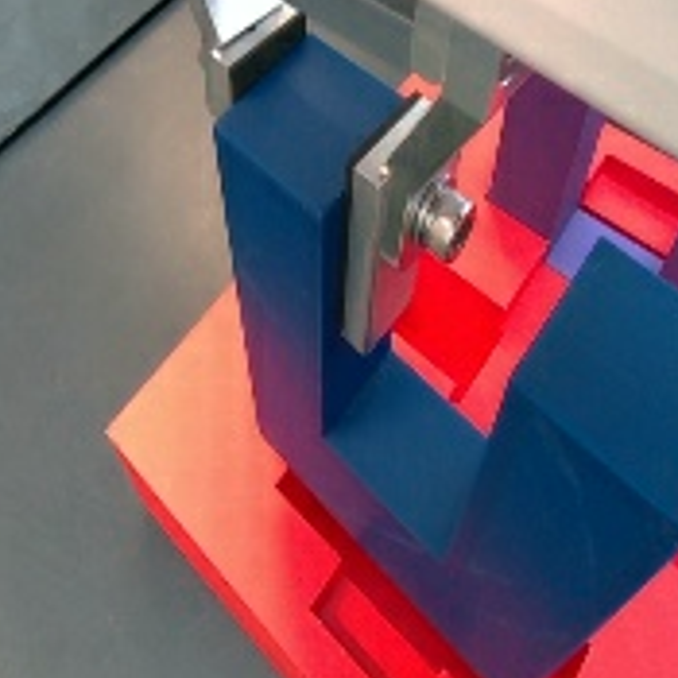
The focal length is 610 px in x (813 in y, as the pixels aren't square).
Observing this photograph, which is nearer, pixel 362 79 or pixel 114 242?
pixel 362 79

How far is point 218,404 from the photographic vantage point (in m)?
0.231

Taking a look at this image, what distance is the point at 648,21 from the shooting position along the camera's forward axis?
2.54 inches

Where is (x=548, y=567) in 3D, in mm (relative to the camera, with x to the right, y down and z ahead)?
(41, 34, 121)

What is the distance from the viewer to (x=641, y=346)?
4.13 inches

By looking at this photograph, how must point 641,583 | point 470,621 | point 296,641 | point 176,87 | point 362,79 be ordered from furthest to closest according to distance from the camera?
point 176,87, point 296,641, point 470,621, point 362,79, point 641,583

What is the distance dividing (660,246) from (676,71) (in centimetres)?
23.3

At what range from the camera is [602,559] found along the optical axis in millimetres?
108

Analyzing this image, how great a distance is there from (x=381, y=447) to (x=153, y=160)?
0.843 ft

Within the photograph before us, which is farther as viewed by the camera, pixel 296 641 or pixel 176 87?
pixel 176 87

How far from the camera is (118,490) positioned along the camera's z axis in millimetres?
273

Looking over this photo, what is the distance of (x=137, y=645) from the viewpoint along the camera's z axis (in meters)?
0.242

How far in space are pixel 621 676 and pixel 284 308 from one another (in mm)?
135

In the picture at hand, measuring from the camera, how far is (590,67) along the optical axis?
7.0cm

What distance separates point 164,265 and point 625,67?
29.4cm

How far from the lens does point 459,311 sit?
0.270 m

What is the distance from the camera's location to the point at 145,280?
32.8 centimetres

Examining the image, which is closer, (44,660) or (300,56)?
(300,56)

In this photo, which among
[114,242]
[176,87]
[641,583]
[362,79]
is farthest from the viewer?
[176,87]

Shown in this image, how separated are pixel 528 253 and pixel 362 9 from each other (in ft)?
0.745

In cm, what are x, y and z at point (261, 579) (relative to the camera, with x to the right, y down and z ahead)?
(-2.6, 6.1, 20.1)

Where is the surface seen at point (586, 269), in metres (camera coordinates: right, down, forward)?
(0.044, -0.009, 0.112)
